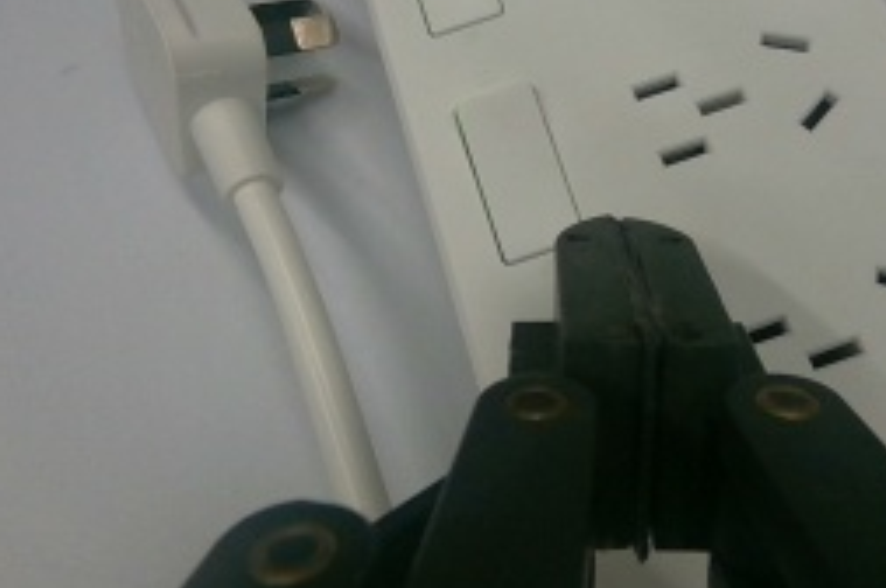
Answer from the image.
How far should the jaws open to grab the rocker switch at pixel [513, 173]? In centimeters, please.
Somewhere near 1.4 centimeters.
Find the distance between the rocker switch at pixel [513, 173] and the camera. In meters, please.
Roughly 0.125 meters from the viewpoint.
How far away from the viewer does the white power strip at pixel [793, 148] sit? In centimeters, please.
12.2 centimeters, roughly.
